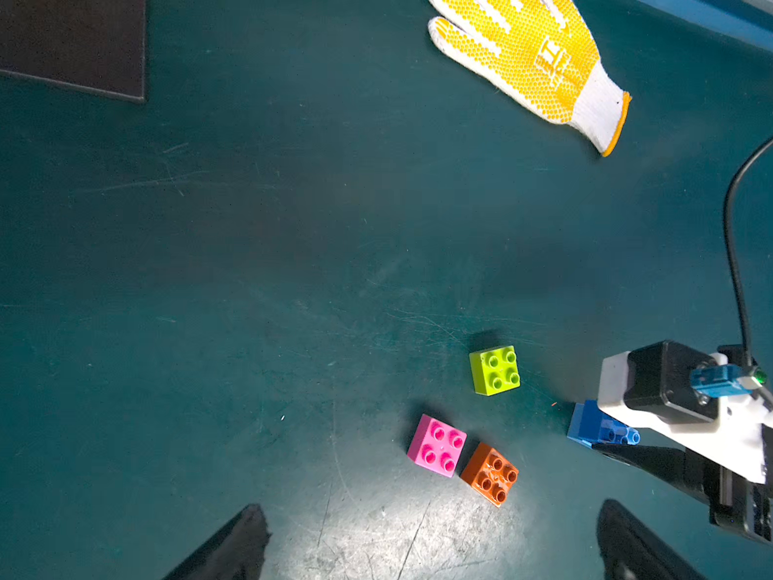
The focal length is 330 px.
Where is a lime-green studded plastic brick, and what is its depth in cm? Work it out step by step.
Pixel: (494, 361)
Endpoints: (472, 375), (517, 367)
Span in the image = √((517 − 472)² + (375 − 367)²) = 46 px
Real span ≈ 3.6 cm
Depth = focal length × real span / span in the image = 330 × 3.6 / 46 = 25.8 cm
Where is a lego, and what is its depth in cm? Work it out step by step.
Pixel: (435, 447)
Endpoints: (413, 436), (459, 455)
Span in the image = √((459 − 413)² + (455 − 436)²) = 50 px
Real span ≈ 3.5 cm
Depth = focal length × real span / span in the image = 330 × 3.5 / 50 = 23.1 cm
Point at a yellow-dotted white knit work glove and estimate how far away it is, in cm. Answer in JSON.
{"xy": [524, 44], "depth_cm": 29.0}
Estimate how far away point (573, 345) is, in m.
0.31
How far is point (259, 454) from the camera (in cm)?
20.9
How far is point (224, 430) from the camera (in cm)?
20.3
